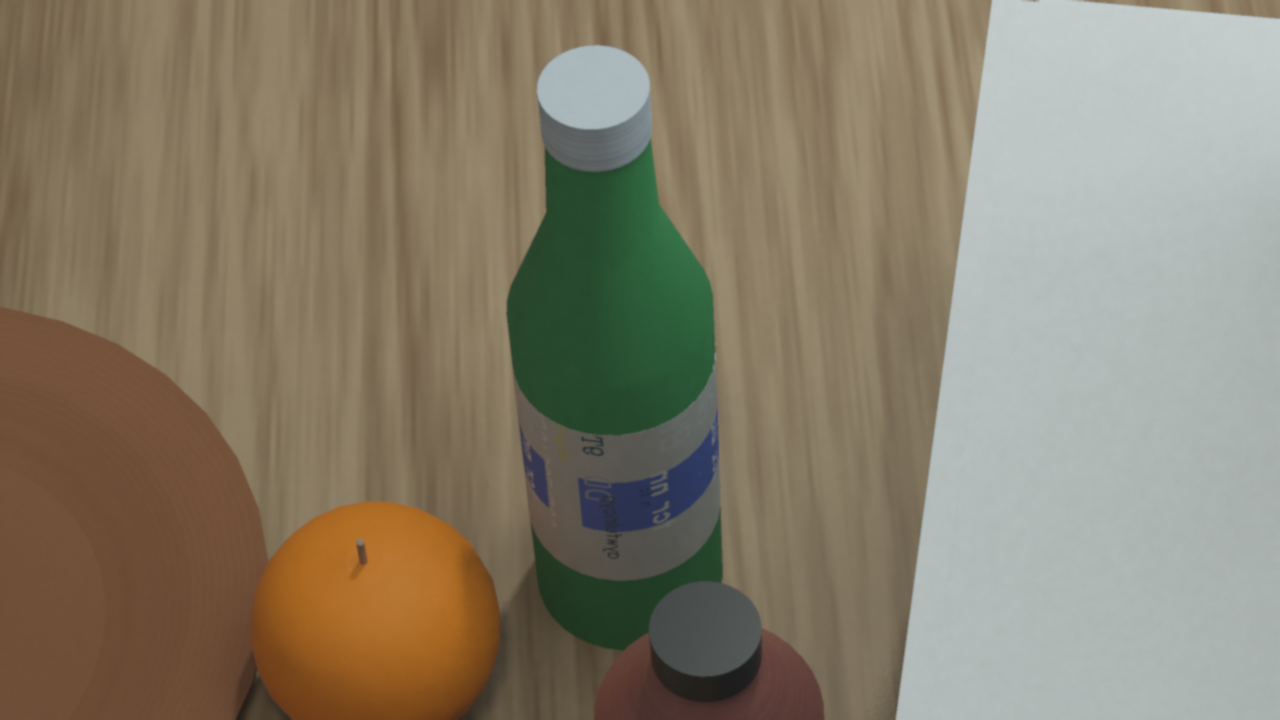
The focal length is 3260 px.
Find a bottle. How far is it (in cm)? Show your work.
Pixel: (612, 365)
Edges: (511, 358), (714, 335)
Size in pixels = √((714 − 511)² + (358 − 335)²) = 204 px
Actual size ≈ 5.9 cm
Depth = focal length × actual size / size in pixels = 3260 × 5.9 / 204 = 94.3 cm
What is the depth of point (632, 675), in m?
0.890
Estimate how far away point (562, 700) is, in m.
1.023
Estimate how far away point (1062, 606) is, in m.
0.772
